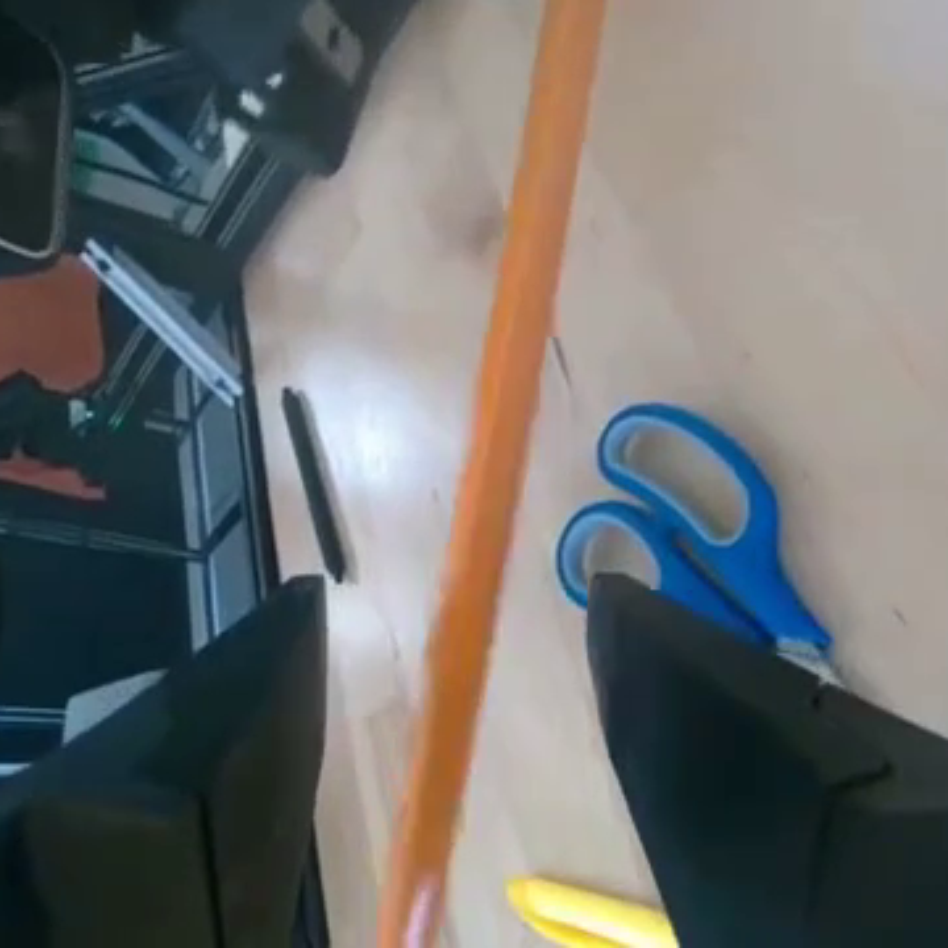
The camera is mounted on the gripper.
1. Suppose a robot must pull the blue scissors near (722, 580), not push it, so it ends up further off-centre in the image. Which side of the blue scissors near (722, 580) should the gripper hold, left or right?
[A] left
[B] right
B
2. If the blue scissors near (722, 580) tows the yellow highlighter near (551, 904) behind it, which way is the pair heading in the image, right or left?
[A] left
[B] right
B
